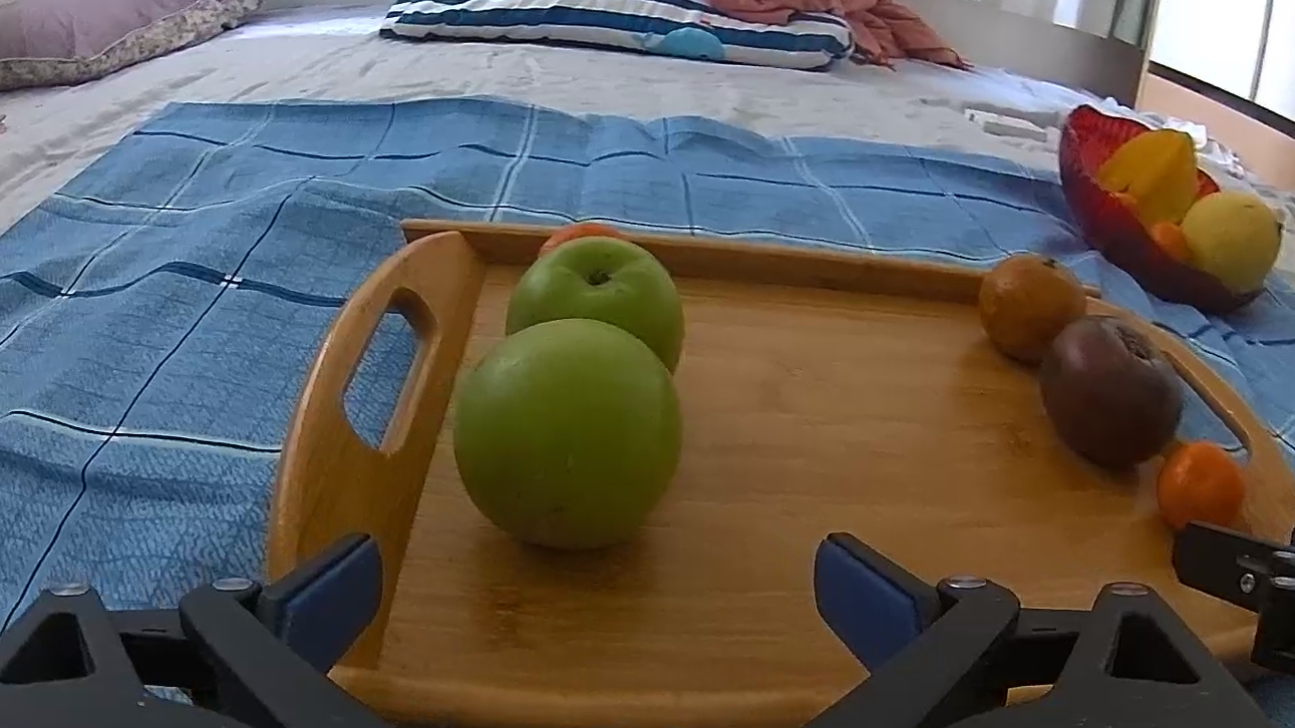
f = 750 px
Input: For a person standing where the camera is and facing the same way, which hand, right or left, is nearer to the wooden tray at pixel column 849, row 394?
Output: Right
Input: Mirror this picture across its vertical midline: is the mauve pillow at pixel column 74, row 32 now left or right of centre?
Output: Right
